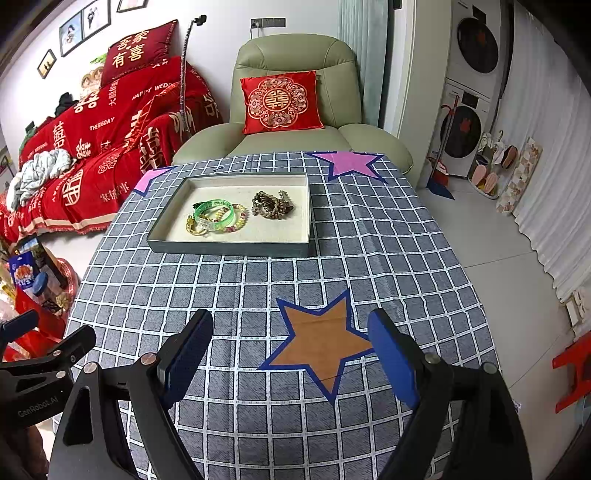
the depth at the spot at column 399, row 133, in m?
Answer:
1.078 m.
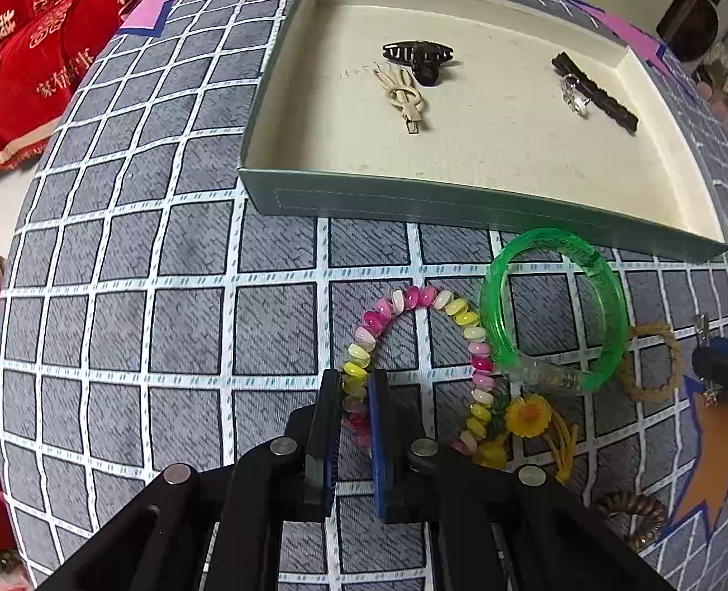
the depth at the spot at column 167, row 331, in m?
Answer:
0.133 m.
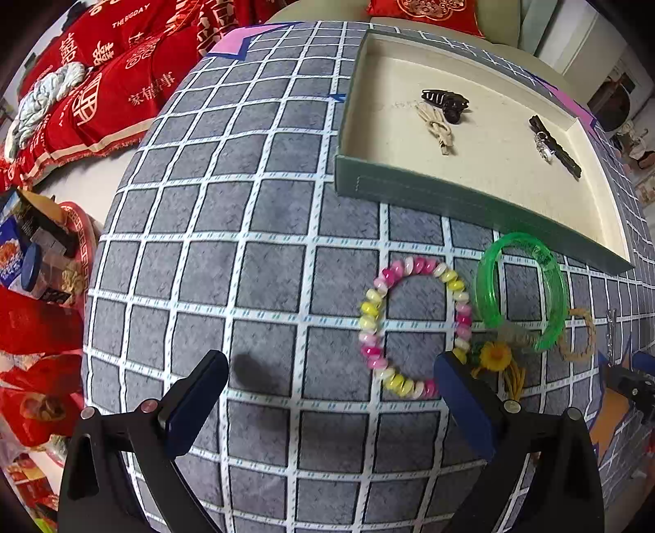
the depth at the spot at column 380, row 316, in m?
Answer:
0.126 m.
